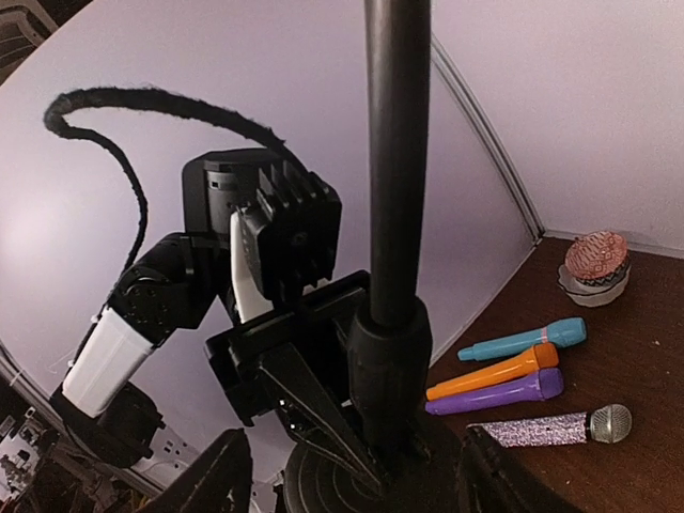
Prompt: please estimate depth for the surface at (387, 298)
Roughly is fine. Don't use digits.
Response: three inches

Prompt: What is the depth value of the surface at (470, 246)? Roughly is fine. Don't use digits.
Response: twenty-nine inches

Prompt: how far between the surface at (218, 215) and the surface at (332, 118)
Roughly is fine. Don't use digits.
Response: eighteen inches

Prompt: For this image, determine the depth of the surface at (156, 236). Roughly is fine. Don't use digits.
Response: twenty-one inches

